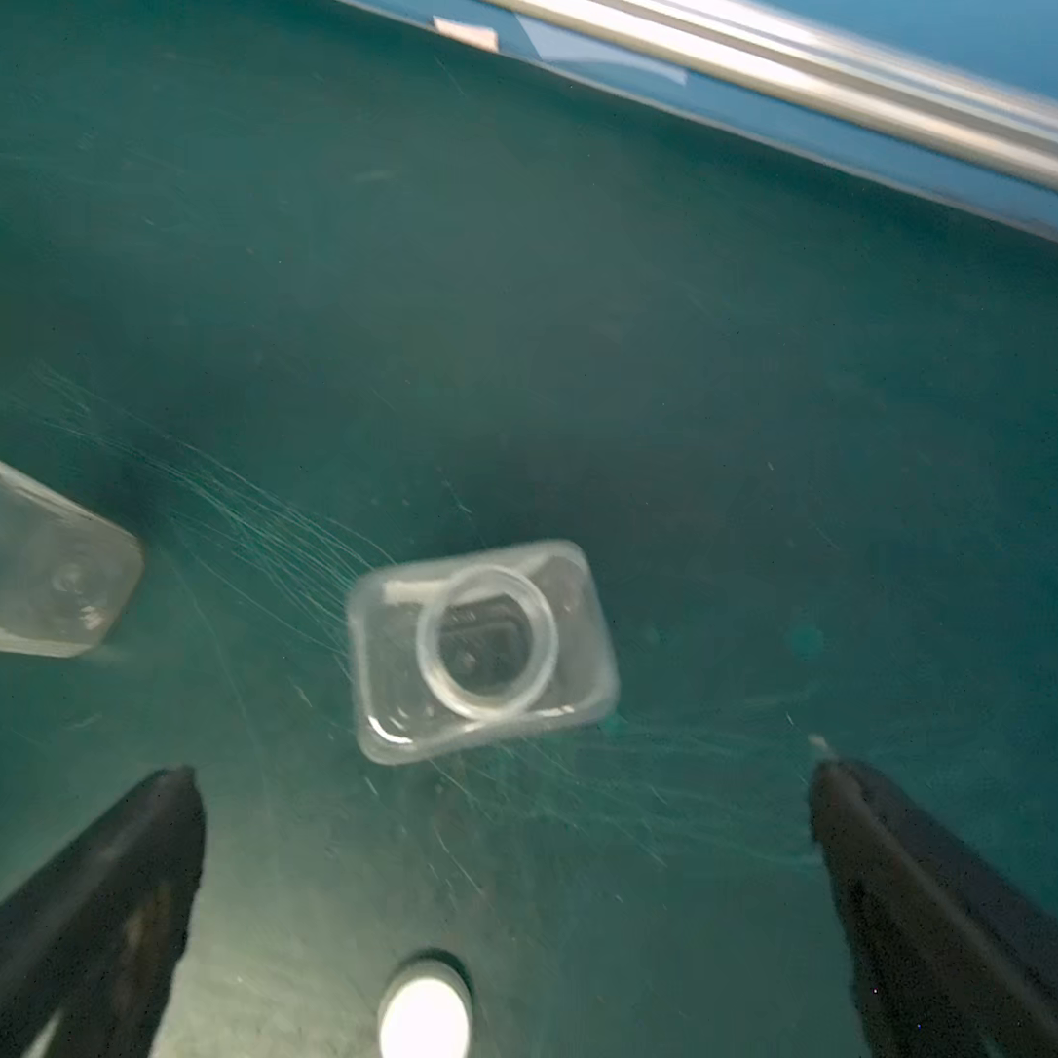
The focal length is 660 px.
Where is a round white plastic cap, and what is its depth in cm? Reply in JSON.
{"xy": [428, 999], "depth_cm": 28.1}
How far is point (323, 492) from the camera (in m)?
0.36
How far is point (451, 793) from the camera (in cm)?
31.7
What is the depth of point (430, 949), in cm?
29.5
